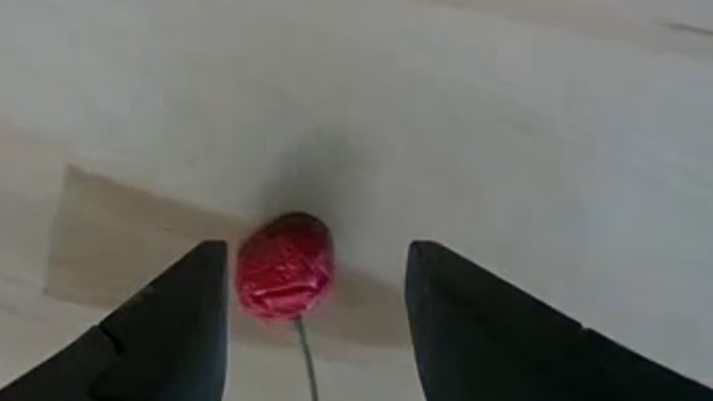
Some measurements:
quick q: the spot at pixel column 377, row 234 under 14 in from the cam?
yes

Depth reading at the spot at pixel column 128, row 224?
5.8 in

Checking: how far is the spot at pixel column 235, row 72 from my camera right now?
5.6 in

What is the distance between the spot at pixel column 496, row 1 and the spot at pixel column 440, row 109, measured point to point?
1.0 in

